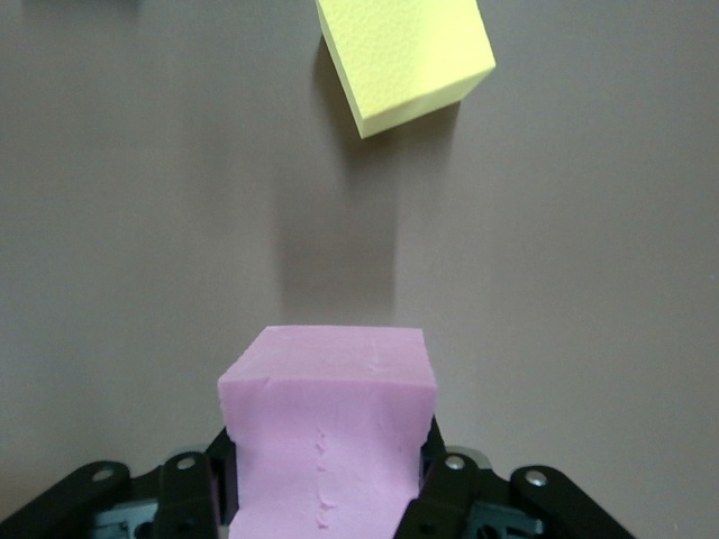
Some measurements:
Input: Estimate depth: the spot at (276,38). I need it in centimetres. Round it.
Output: 24 cm
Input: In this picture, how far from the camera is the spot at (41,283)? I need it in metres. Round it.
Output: 0.26 m
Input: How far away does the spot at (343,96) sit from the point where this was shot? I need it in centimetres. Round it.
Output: 24 cm
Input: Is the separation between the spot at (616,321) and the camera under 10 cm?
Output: No
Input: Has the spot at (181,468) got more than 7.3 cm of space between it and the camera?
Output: Yes
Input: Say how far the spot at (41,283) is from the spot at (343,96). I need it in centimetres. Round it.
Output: 21 cm
